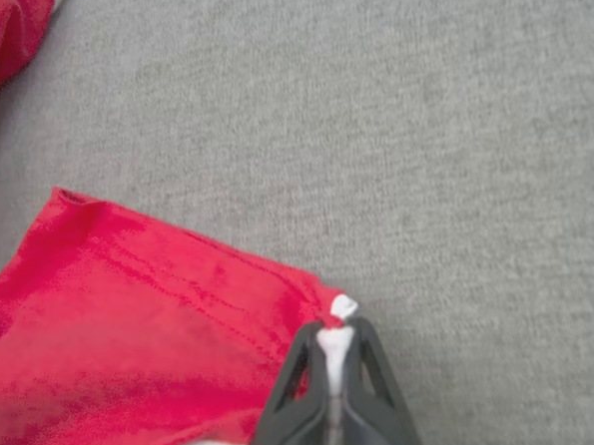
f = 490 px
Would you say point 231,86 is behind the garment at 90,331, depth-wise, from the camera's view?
Yep
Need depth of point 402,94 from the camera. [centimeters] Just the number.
13.4
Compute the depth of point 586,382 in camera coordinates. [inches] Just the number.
3.5
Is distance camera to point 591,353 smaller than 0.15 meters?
Yep
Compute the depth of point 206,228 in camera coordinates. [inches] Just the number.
5.7
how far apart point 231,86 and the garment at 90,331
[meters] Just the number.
0.088
